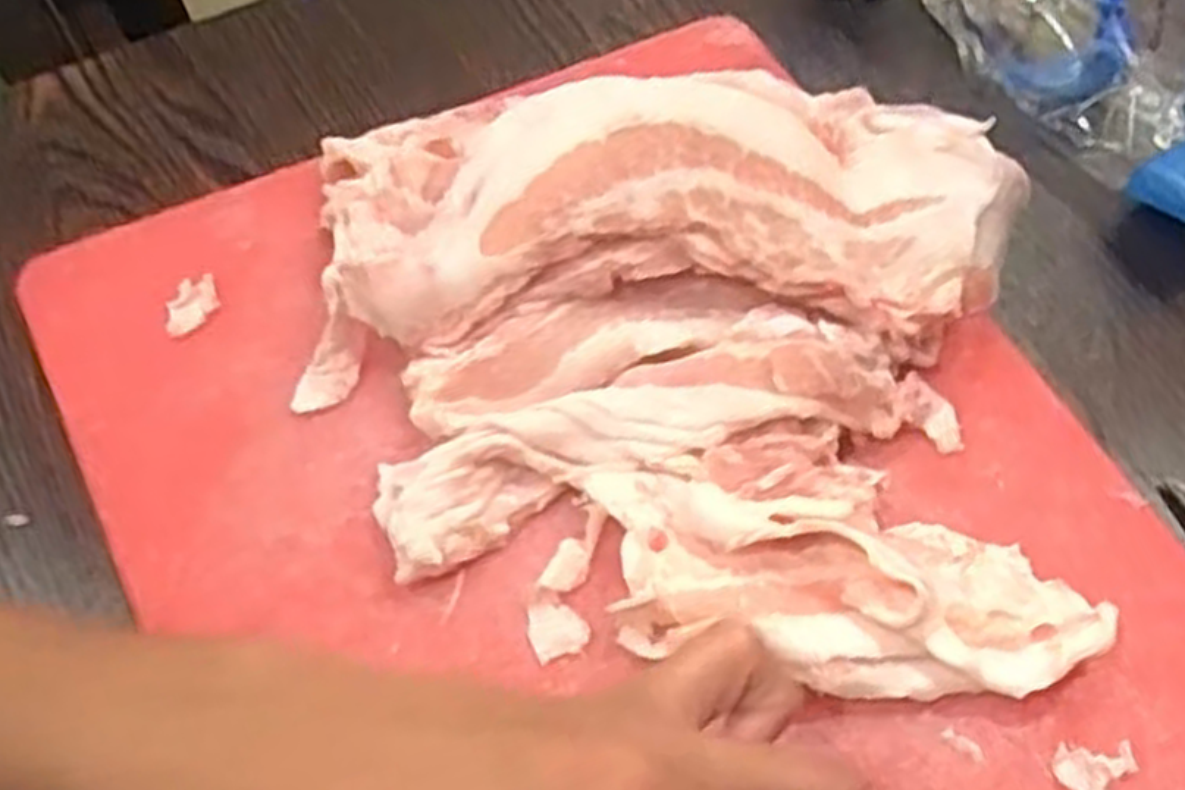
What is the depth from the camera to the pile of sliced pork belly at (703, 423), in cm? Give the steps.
Edge pixels: (324, 150), (1108, 650)
True size across the line of sight ≈ 26.9 cm
Apparent size = √((1108 - 324)² + (650 - 150)²) = 930 px
Focal length ≈ 1170 px
Distance = focal length · true size / apparent size = 1170 · 26.9 / 930 = 33.8 cm
